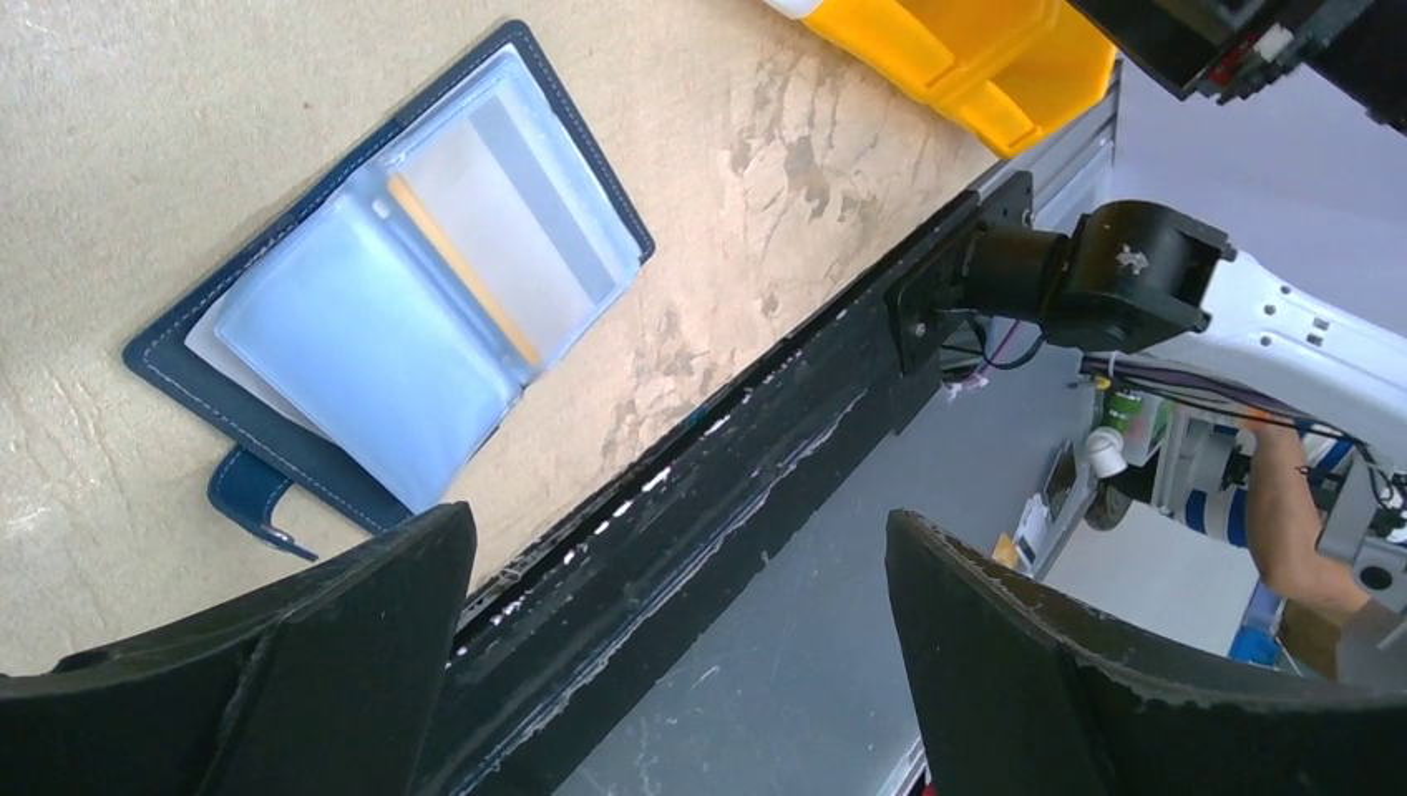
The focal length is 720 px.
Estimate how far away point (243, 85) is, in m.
0.19
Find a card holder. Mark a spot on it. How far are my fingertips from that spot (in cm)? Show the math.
Where the fingertips would meet: pixel (676, 521), depth ≈ 14.8 cm
Card holder: pixel (354, 349), depth ≈ 21.7 cm
Forward = object depth - fingertip depth = 21.7 - 14.8 = 6.9 cm
Right of the fingertips ≈ -10.2 cm
Down from the fingertips ≈ -4.1 cm
Straight-line distance = √(forward² + right² + down²) = √(6.9² + (-10.2)² + (-4.1)²) = 13.0 cm
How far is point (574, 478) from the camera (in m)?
0.32
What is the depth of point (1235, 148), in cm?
62.0
